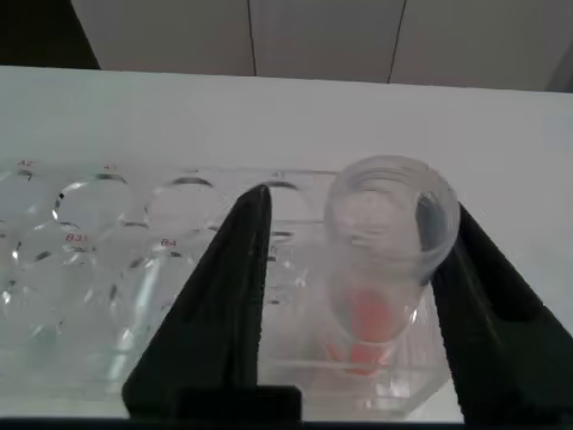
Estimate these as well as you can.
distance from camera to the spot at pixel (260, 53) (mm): 1084
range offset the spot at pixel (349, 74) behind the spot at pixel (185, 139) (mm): 819
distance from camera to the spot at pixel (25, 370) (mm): 183
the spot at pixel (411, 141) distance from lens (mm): 267
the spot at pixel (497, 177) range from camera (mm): 245
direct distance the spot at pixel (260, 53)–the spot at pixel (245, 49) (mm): 45
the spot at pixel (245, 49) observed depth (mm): 1068
